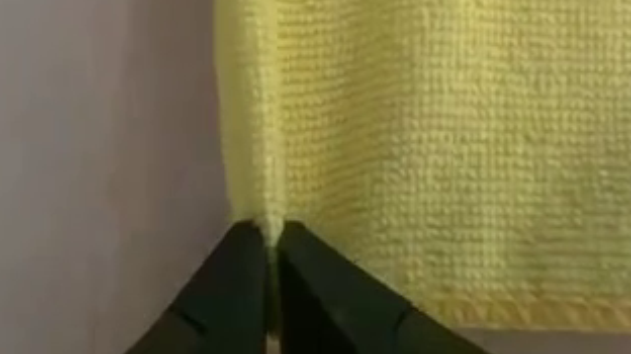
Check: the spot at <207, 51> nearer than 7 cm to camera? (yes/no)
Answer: No.
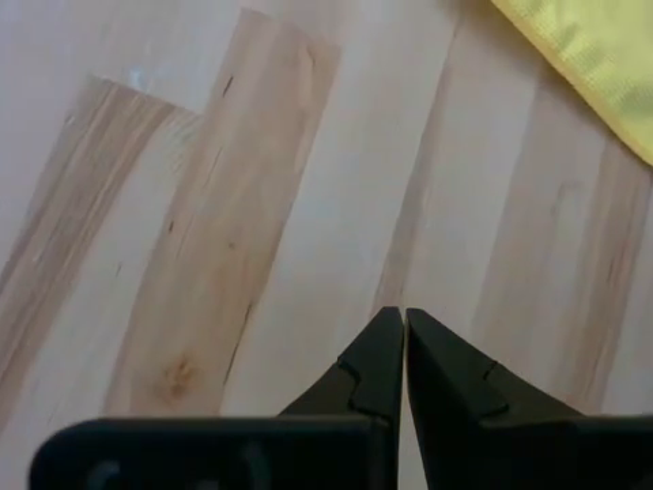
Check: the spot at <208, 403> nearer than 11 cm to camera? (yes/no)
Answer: No.
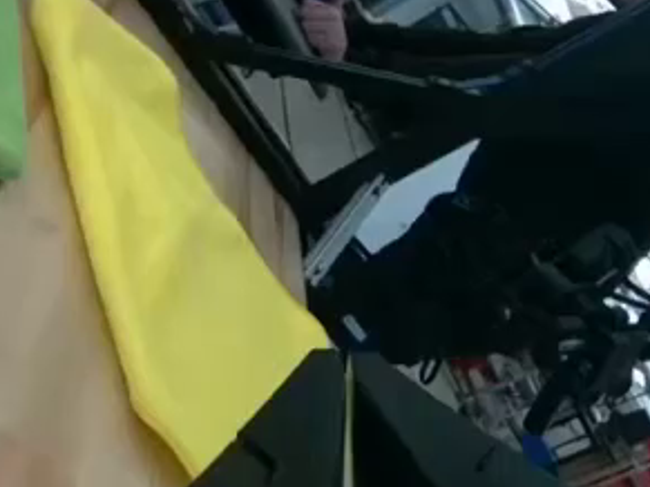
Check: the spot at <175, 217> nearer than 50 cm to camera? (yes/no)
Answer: Yes.
